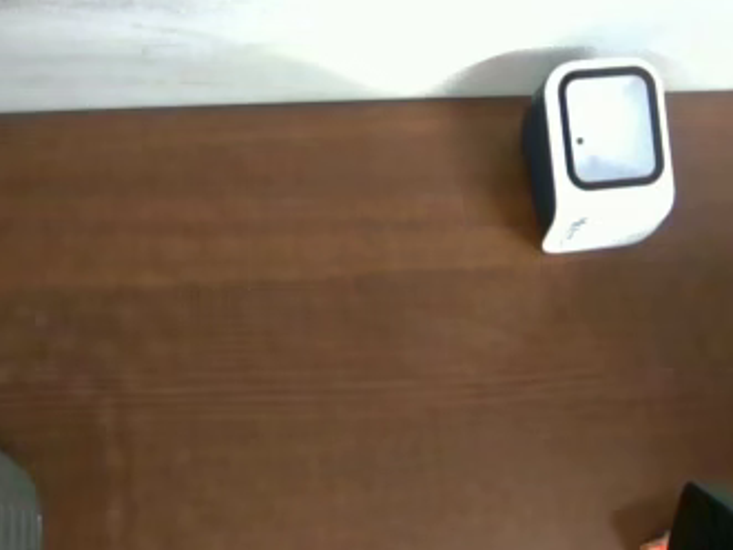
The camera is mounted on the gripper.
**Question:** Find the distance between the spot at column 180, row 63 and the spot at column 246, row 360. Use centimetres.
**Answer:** The distance of the spot at column 180, row 63 from the spot at column 246, row 360 is about 22.7cm.

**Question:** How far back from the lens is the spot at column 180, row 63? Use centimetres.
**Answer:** By my estimate, the spot at column 180, row 63 is 53.1cm from the camera.

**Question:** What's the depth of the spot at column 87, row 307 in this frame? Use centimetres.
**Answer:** Relative to the camera, the spot at column 87, row 307 sits at a depth of 51.5cm.

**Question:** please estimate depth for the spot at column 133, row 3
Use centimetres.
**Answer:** The spot at column 133, row 3 is at a depth of 46.8cm.

